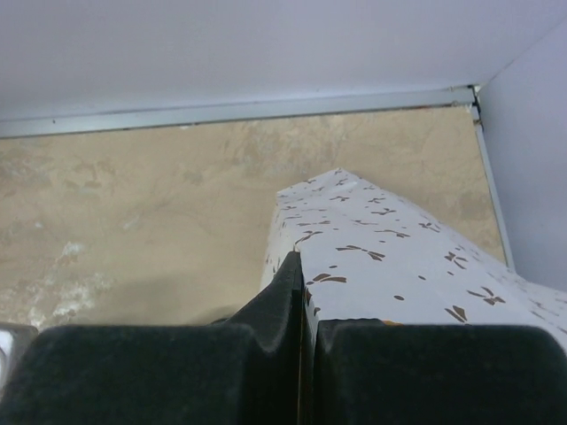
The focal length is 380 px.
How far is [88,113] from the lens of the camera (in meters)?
0.491

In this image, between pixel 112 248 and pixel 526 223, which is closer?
pixel 112 248

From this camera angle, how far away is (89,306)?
44.4 centimetres

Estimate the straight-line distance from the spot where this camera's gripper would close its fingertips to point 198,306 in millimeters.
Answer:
338

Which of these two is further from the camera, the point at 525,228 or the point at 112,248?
the point at 525,228

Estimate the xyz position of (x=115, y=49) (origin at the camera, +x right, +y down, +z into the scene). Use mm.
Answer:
(-160, -157, 376)

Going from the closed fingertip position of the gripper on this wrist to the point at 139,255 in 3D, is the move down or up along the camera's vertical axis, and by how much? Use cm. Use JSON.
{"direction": "down", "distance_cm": 3.3}

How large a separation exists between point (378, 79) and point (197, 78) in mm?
237

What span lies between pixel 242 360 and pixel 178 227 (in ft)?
1.494

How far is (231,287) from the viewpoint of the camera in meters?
0.464

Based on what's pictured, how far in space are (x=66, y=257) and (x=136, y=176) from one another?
0.400ft

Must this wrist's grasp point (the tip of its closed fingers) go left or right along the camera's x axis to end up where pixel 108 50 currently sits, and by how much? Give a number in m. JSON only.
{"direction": "left", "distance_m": 0.176}

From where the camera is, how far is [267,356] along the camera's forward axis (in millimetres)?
44

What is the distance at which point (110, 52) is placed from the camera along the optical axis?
1.250ft

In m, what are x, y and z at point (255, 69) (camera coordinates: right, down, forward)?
(-0.032, -0.165, 0.445)

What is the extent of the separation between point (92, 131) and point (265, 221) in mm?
241

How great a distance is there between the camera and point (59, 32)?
1.132 ft

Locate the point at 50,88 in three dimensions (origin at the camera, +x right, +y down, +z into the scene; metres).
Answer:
(-0.252, -0.134, 0.428)

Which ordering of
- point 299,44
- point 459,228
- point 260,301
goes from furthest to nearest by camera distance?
point 459,228
point 299,44
point 260,301

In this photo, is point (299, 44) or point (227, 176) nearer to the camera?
point (299, 44)

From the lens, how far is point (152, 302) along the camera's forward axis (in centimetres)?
45.2

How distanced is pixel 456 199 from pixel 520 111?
151mm

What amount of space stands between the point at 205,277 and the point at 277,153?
0.596 feet

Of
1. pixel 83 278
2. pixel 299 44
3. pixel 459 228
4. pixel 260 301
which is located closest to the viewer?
pixel 260 301

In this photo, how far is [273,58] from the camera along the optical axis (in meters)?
0.428

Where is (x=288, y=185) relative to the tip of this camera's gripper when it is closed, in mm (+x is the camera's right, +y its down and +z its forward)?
(-1, -53, 348)

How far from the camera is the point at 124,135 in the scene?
1.599 ft
